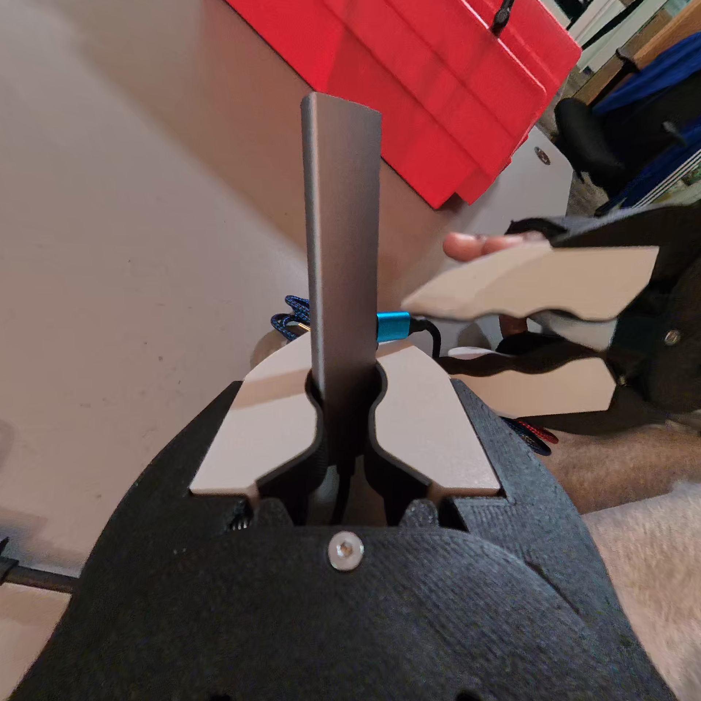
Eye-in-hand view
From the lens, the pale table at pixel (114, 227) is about 5.6 in away.
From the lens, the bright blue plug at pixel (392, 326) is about 3.9 in away.
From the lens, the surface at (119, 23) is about 7.4 in away.
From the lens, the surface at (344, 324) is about 3.4 in away.
